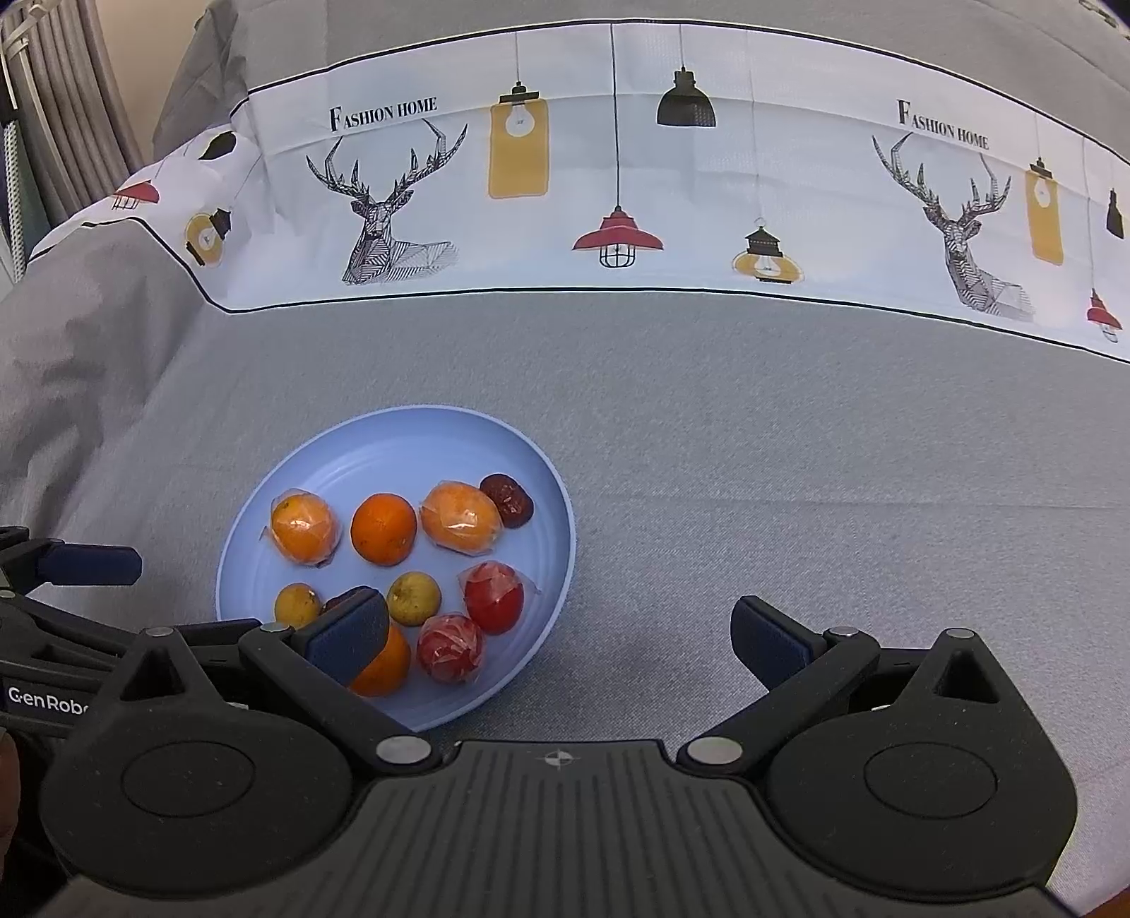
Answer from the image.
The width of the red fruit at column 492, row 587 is 0.03 meters.
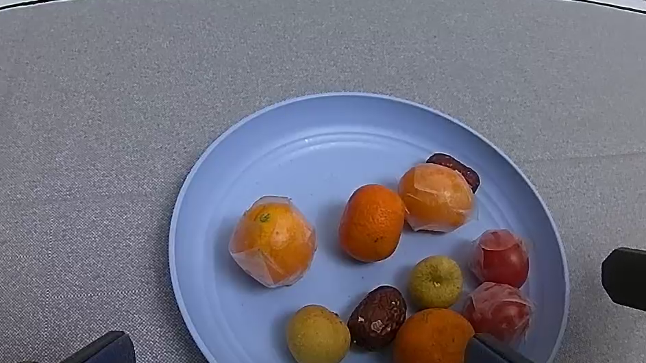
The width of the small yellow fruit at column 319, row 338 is 0.03 meters.
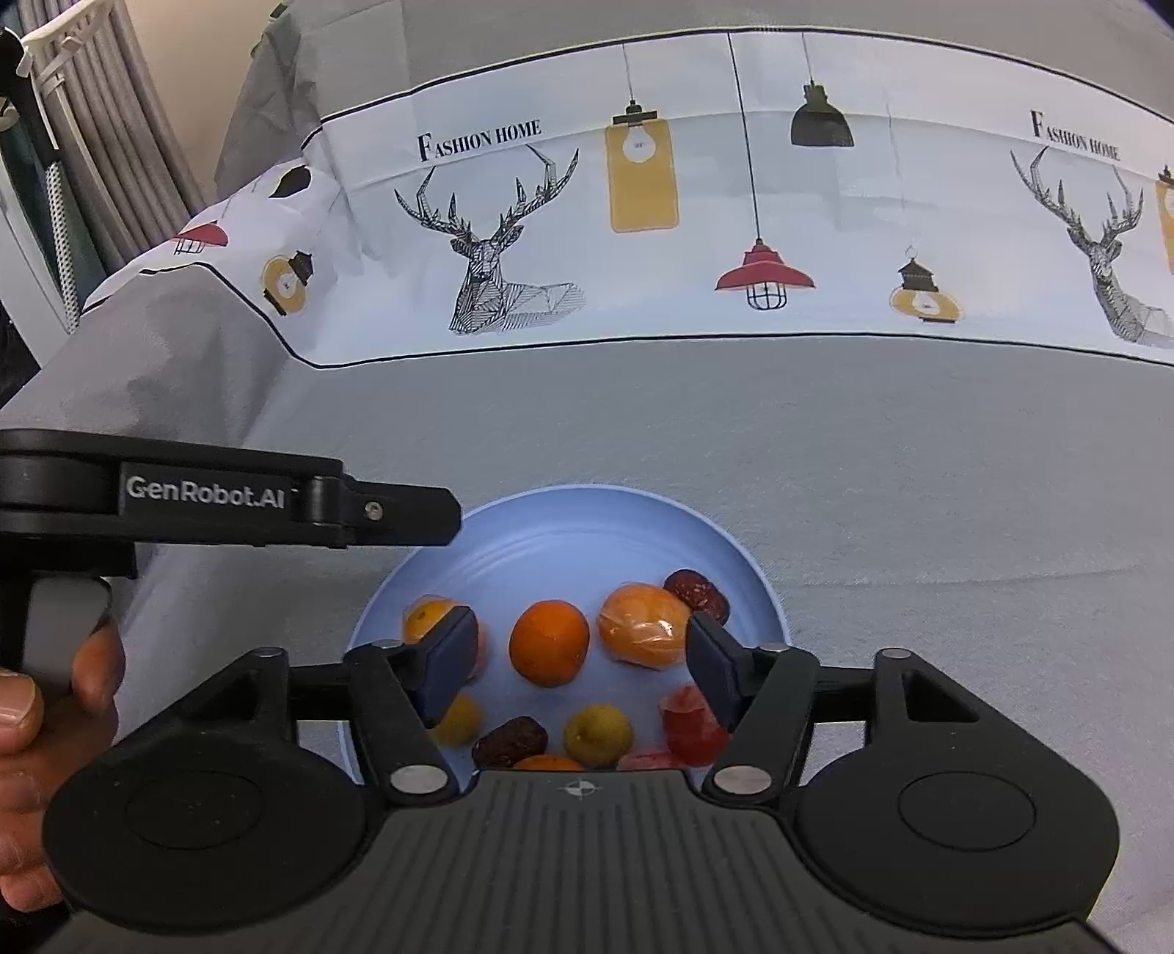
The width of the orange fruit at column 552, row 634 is 0.03 meters.
